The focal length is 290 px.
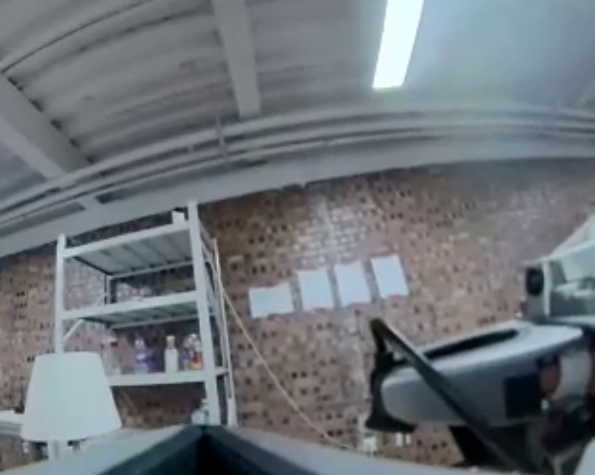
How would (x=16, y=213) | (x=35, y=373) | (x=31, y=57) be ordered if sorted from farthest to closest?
(x=16, y=213) → (x=31, y=57) → (x=35, y=373)

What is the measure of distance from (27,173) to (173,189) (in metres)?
1.303

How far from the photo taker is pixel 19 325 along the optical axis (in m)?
1.510

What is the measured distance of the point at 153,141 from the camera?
2.056m

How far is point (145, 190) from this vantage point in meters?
2.106

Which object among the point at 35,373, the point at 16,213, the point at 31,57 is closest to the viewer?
the point at 35,373

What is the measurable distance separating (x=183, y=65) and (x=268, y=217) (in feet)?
3.845

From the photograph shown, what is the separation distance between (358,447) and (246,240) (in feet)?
5.187

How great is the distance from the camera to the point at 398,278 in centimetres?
204.5

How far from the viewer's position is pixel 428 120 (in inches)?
86.29

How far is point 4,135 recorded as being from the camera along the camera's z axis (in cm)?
110.6

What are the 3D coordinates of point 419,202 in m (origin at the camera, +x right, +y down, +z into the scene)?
(0.924, -0.274, 2.287)

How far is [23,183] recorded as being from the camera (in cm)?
172.4

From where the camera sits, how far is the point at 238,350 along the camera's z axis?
174.9 cm

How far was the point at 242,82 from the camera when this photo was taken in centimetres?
162.4

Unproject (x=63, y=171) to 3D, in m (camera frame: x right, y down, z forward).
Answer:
(-1.593, -0.552, 1.578)

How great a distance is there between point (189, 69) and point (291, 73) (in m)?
0.677

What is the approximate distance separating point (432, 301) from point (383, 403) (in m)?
2.105

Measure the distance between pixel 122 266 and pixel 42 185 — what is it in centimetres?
90.9

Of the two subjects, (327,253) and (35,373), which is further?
(327,253)

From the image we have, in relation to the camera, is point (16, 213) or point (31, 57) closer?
point (31, 57)

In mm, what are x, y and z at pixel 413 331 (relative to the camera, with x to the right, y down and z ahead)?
(800, 594, 1924)

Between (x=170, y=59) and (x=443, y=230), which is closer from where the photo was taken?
(x=170, y=59)
